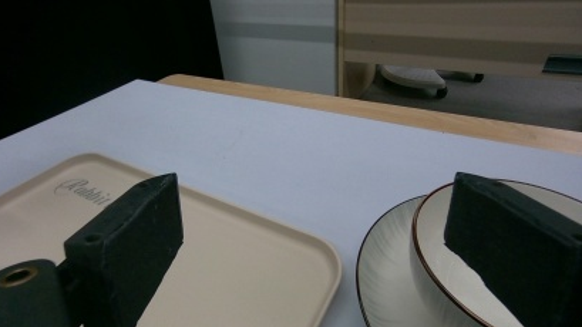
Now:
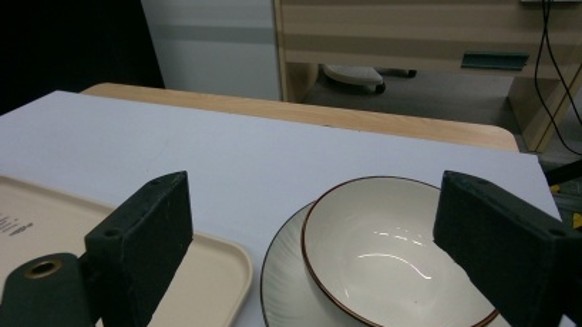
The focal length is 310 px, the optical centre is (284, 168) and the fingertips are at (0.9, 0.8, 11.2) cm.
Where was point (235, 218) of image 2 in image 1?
[316, 211]
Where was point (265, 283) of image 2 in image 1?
[361, 281]
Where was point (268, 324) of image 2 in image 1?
[368, 323]
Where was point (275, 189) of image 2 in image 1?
[355, 186]
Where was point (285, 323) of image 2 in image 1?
[384, 326]
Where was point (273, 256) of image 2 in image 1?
[367, 254]
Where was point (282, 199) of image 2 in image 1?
[364, 196]
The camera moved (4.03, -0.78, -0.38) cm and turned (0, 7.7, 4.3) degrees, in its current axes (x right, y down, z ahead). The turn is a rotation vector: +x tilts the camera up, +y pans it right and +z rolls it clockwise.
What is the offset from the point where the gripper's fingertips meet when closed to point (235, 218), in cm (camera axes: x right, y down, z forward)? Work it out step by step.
Match in image 1: (316, 211)
Lens distortion: small
Without the rotation = (316, 211) rotated by (0, -7.7, -4.3) degrees = (277, 210)
Parallax in x = 277 − 235 = 42 px
Pixels from centre = 277 − 284 = -7 px
Depth = (focal length × move right − pixels from centre × move ahead) ÷ parallax = (310 × 4.03 − (-7) × (-0.38)) ÷ 42 = (1249.3 − 2.66) ÷ 42 = 1246.64 ÷ 42 = 29.7 cm
Right of the camera = (x − centre x) × depth ÷ focal length = (235 − 284) × 29.7 ÷ 310 = -4.7 cm
Down from the camera = (y − centre y) × depth ÷ focal length = (218 − 168) × 29.7 ÷ 310 = 4.8 cm
Offset = (right, down, depth) − fingertips = (-4.7, 4.8, 29.7) − (0.9, 0.8, 11.2) = (-5.6, 4.0, 18.5) cm
Between the fingers? no
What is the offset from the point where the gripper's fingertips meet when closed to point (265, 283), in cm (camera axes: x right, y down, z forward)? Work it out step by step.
Match in image 1: (361, 281)
Lens distortion: small
Without the rotation = (361, 281) rotated by (0, -7.7, -4.3) degrees = (326, 274)
Parallax in x = 326 − 265 = 61 px
Pixels from centre = 326 − 284 = 42 px
Depth = (focal length × move right − pixels from centre × move ahead) ÷ parallax = (310 × 4.03 − 42 × (-0.38)) ÷ 61 = (1249.3 − (-15.96)) ÷ 61 = 1265.26 ÷ 61 = 20.7 cm
Right of the camera = (x − centre x) × depth ÷ focal length = (265 − 284) × 20.7 ÷ 310 = -1.3 cm
Down from the camera = (y − centre y) × depth ÷ focal length = (283 − 168) × 20.7 ÷ 310 = 7.7 cm
Offset = (right, down, depth) − fingertips = (-1.3, 7.7, 20.7) − (0.9, 0.8, 11.2) = (-2.2, 6.9, 9.5) cm
Between the fingers? no
